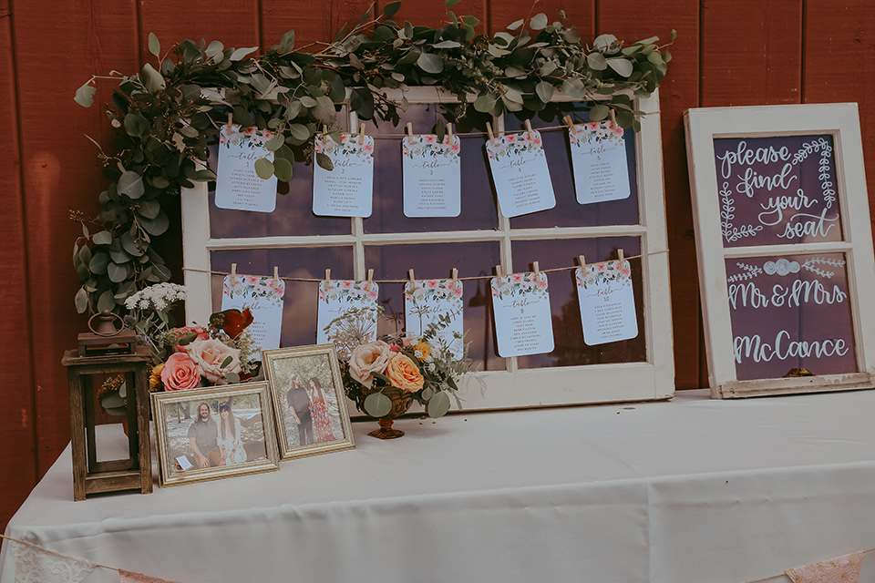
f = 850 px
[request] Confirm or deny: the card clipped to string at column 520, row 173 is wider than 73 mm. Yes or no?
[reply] Yes.
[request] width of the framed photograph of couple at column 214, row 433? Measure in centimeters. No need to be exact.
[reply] About 20 cm, judging by the image.
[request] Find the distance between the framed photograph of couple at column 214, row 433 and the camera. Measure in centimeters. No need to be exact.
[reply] Roughly 148 cm from the viewpoint.
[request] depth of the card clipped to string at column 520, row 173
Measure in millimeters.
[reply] The depth is 1839 mm.
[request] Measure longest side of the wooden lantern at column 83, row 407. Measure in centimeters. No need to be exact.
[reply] About 29 cm.
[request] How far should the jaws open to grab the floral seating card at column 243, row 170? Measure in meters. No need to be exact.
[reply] Just about 0.12 m.
